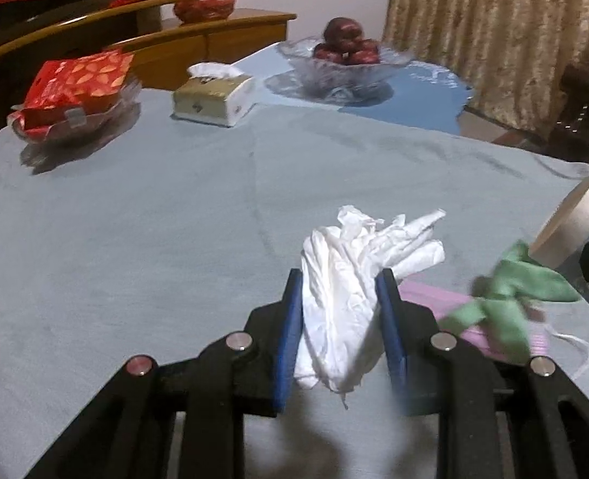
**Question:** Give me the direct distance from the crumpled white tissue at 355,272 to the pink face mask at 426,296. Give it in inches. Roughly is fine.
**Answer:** 7 inches.

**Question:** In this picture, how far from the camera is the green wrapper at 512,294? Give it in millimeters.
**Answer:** 217 millimeters.

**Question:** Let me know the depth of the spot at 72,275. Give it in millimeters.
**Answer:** 277 millimeters.

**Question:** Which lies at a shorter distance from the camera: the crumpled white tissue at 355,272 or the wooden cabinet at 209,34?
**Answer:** The crumpled white tissue.

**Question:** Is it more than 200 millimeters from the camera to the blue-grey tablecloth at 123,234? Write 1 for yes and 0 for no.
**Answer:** 1

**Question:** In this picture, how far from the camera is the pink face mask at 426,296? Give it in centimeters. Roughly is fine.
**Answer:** 26 centimeters.

